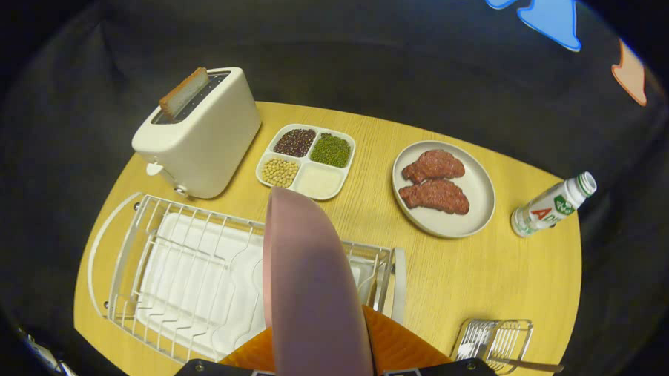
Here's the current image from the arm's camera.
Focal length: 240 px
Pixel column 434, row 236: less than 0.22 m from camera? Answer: No
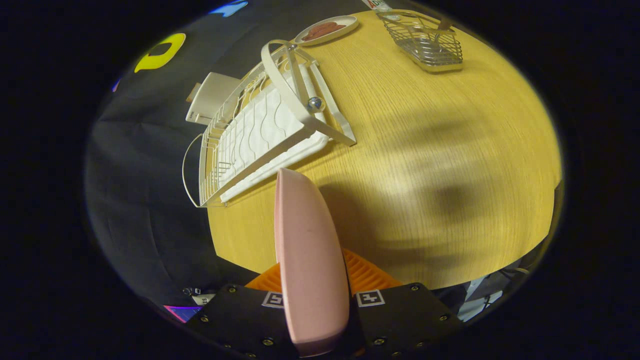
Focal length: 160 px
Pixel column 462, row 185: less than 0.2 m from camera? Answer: Yes
